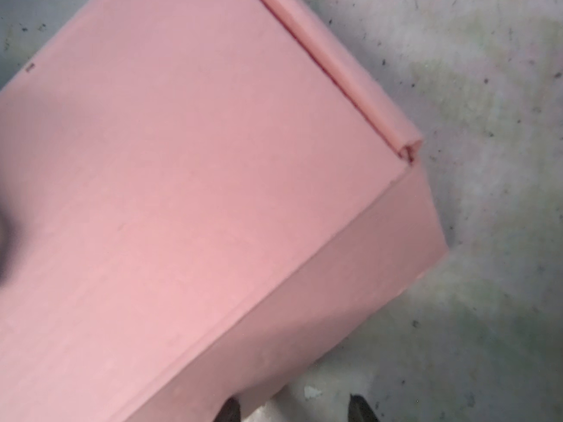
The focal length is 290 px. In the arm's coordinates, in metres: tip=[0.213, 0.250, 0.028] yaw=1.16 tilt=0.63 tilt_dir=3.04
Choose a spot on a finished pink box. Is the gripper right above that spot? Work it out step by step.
Finished pink box: at (186, 174)
Spot straight below the gripper: (296, 395)
Error right in the picture: about -0.022 m
Error up in the picture: about 0.067 m
Picture right, in the arm's axes = (cos(yaw), sin(yaw)) = (cos(1.16), sin(1.16)) = (0.399, 0.917)
Picture up, in the arm's axes = (-sin(yaw), cos(yaw)) = (-0.917, 0.399)
Move = error right * picture right + error up * picture up = -0.022 * (0.399, 0.917) + 0.067 * (-0.917, 0.399) = (-0.070, 0.007) m
Goal = tip + move = (0.213, 0.250) + (-0.070, 0.007) = (0.143, 0.257) m
Length of the move = sqrt((-0.070)^2 + 0.007^2) = 0.070 m
Lined up (within 0.02 m)? 0.070 >= 0.02, so no
